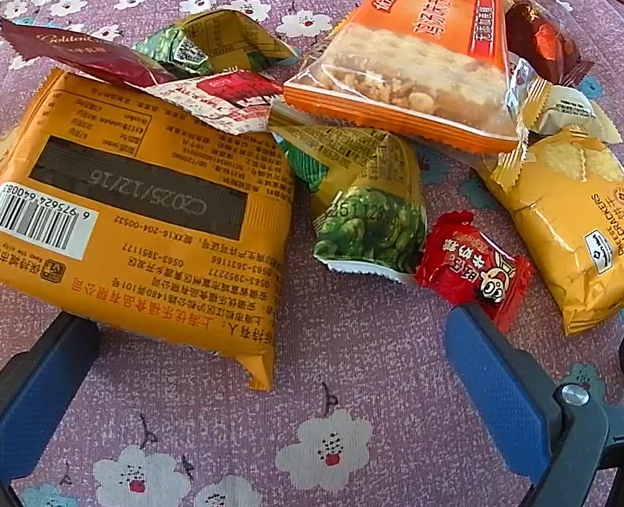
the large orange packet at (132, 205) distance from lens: 9.5 cm
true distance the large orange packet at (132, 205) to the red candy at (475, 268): 9.3 cm
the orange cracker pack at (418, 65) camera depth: 10.7 cm
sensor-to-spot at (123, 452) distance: 9.4 cm
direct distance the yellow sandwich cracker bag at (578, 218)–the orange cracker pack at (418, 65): 7.0 cm
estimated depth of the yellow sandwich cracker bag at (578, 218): 11.1 cm
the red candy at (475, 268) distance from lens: 10.9 cm
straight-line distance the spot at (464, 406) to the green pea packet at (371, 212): 6.4 cm
